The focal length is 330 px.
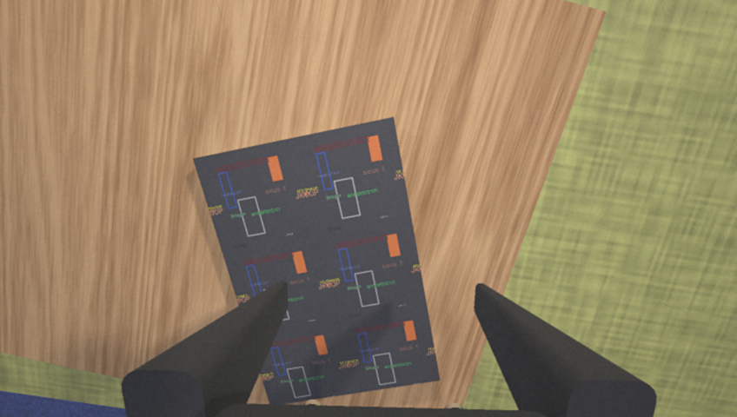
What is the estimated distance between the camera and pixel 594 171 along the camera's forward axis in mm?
223

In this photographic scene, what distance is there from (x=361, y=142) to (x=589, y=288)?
0.200 metres

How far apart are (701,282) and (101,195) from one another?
439mm

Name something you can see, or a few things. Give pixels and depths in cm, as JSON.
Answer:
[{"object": "book", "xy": [327, 258], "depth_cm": 21.7}]

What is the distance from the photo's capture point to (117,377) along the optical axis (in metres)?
0.269

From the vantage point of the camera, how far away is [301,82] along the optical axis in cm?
21.4

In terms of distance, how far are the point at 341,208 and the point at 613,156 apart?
186 millimetres

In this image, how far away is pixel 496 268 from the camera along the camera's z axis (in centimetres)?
23.9

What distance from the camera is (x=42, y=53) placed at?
0.703 feet

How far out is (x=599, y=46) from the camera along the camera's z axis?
0.674 feet

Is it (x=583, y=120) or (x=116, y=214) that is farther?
(x=116, y=214)

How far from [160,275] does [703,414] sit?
0.442m

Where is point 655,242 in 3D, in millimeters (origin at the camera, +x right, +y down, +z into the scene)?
(204, 24, 233)

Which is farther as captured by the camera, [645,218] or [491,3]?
[645,218]

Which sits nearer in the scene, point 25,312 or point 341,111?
point 341,111

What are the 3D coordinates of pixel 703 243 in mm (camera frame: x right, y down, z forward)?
(237, 25, 232)

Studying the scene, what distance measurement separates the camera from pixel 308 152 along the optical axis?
20.2cm

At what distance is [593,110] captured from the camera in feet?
0.702
